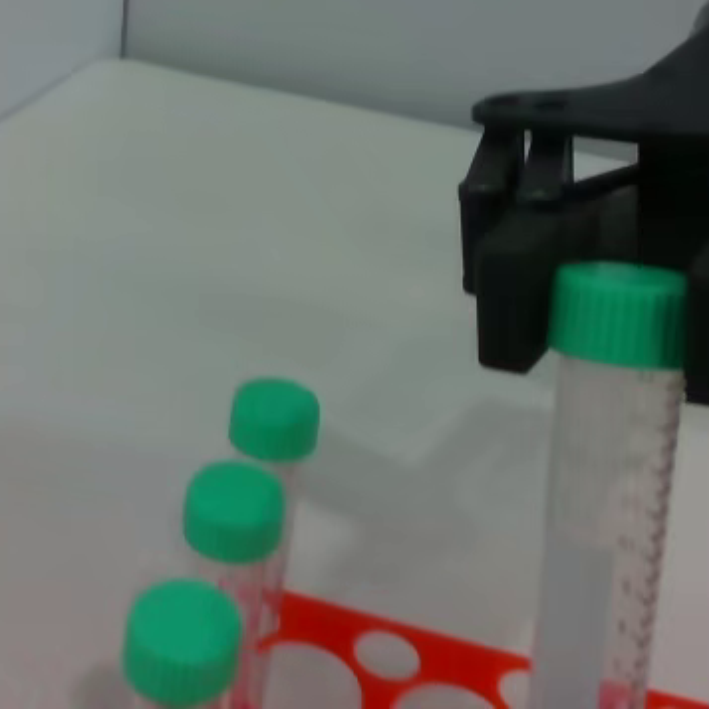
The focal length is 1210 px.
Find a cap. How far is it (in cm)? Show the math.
Pixel: (179, 654)
Edges: (125, 634), (237, 651)
Apparent size = sqrt((237 - 125)^2 + (651 - 634)^2) = 113 px
True size: about 2.0 cm
Depth = focal length * true size / apparent size = 1210 * 2.0 / 113 = 21.4 cm
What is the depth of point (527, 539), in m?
0.434
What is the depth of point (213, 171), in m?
0.689
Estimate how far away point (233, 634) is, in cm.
21.7
